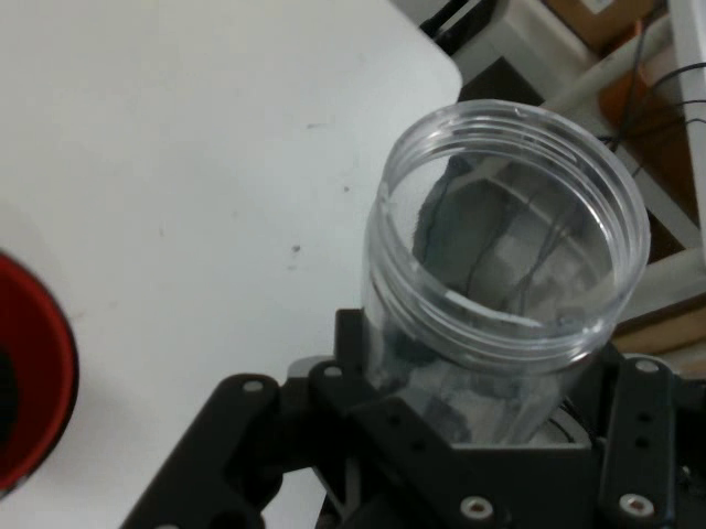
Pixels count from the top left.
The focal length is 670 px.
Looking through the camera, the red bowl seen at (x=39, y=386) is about 38.1 cm away.
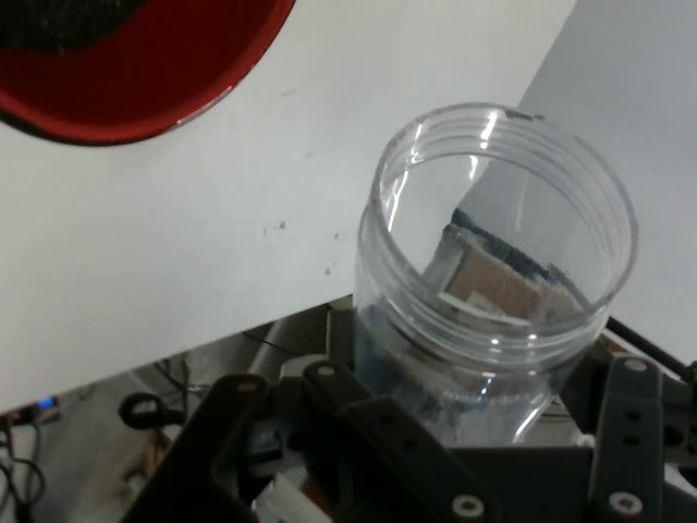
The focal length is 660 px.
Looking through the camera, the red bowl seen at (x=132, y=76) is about 25.2 cm away.
